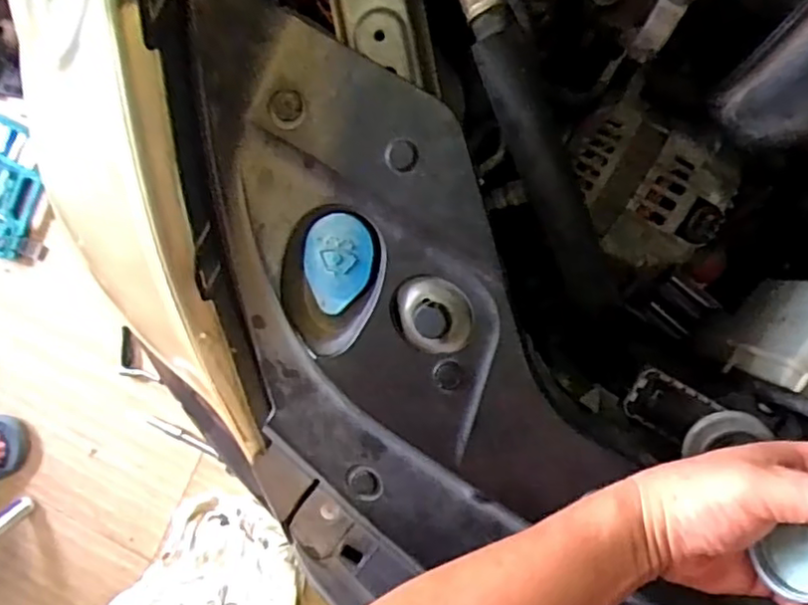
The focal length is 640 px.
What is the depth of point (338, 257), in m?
0.398
